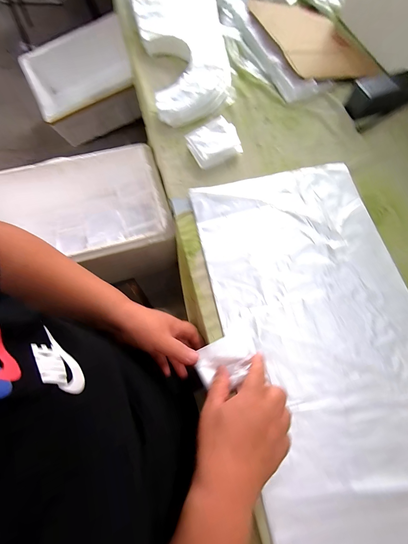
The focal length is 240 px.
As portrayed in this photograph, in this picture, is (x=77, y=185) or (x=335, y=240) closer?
(x=335, y=240)

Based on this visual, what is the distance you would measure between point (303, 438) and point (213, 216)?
14.23 inches

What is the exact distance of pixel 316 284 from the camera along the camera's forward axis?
1.260 ft

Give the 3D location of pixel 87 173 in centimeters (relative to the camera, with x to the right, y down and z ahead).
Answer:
(-28.3, -24.0, 57.4)

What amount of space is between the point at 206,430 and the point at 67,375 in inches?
6.52

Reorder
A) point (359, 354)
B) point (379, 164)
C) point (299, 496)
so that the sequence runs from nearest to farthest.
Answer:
point (299, 496) < point (359, 354) < point (379, 164)

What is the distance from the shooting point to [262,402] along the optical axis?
271 millimetres

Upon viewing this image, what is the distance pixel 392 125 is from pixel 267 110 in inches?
10.27

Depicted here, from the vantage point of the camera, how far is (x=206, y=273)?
392mm

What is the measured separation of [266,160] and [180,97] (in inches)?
8.77

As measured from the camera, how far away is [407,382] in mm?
335

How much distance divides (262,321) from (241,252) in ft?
0.387

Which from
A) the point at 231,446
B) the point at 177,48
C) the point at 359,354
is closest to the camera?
the point at 231,446

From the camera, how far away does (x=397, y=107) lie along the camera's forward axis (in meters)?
0.519

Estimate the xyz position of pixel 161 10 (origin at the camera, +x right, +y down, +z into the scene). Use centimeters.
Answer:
(-10.9, -67.3, 60.6)

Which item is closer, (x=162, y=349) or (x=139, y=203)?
(x=162, y=349)

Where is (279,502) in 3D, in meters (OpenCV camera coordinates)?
(0.093, 0.283, 0.289)

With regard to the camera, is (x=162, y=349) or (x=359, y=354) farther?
(x=359, y=354)

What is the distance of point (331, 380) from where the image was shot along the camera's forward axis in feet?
1.108

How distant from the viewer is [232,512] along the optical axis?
21.5 cm

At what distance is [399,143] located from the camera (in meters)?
0.470

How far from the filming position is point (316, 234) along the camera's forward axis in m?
0.413

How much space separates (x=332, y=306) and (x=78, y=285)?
1.230 feet
